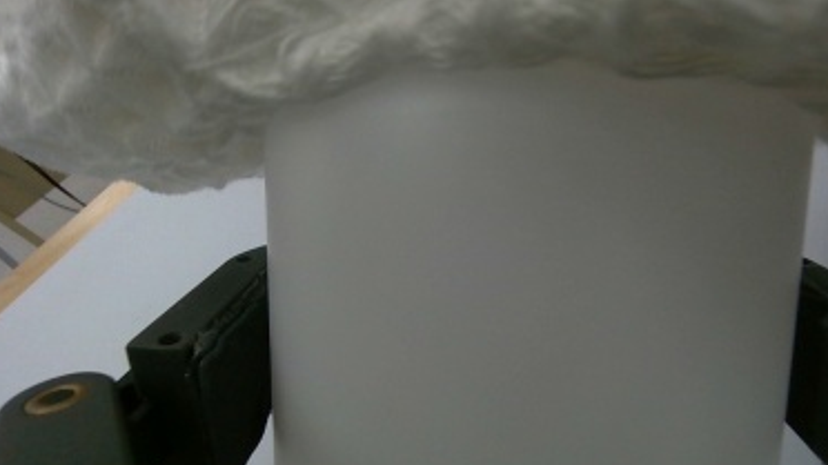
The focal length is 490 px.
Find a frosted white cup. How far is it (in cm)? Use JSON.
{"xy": [535, 325], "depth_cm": 5.9}
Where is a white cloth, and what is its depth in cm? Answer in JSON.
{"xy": [457, 58], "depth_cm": 5.6}
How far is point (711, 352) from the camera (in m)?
0.06
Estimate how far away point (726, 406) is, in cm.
6.3
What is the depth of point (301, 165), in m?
0.06
